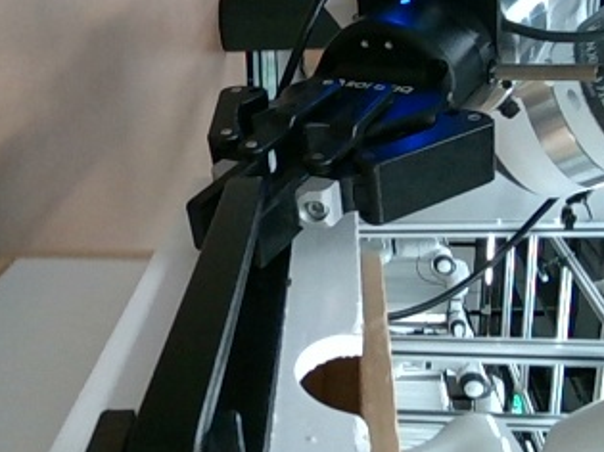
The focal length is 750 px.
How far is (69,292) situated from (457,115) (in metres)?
0.202

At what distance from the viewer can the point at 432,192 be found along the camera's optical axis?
0.313 metres

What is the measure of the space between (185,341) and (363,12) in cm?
23.0

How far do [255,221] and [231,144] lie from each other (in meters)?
0.084

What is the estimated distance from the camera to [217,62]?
44.63 inches

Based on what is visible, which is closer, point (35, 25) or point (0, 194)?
point (0, 194)

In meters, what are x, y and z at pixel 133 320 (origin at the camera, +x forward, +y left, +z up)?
(0.240, 0.055, -0.031)

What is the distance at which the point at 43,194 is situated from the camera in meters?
0.467

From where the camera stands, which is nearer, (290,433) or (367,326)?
(290,433)

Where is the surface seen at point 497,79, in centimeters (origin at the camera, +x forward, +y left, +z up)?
(35.5, -9.0, 6.9)

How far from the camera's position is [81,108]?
537mm

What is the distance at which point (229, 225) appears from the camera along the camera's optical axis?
216mm

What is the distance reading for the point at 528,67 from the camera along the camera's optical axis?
35.8 cm

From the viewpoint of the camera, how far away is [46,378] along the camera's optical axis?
301mm

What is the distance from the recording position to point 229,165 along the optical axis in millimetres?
295

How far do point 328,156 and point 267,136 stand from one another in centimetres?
2.6

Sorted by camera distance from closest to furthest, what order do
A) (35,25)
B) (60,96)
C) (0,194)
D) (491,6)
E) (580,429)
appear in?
1. (491,6)
2. (0,194)
3. (35,25)
4. (60,96)
5. (580,429)

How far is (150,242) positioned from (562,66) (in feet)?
1.563

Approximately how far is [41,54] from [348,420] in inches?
13.84

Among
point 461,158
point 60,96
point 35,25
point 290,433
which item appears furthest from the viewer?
point 60,96

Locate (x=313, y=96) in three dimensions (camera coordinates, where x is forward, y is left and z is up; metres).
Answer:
(0.319, -0.004, 0.056)

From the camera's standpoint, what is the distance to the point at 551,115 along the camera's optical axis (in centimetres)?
43.9

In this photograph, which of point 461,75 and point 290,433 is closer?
point 290,433
